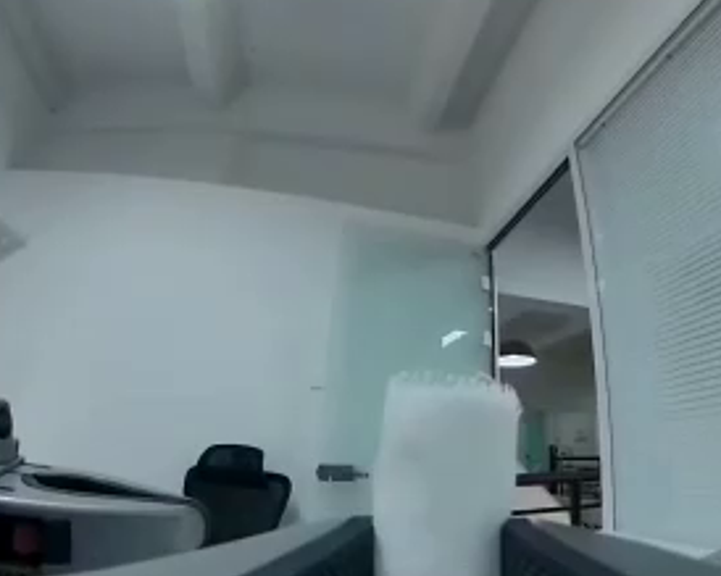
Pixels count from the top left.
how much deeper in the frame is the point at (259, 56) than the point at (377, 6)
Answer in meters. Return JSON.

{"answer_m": 0.36}

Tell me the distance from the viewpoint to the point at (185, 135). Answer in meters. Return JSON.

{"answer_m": 2.37}

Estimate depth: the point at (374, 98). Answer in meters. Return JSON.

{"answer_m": 2.62}

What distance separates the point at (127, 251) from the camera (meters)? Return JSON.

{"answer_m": 2.04}

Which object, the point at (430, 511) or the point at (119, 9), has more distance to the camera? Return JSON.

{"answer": "point at (119, 9)"}

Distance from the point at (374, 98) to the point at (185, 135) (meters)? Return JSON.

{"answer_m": 1.24}

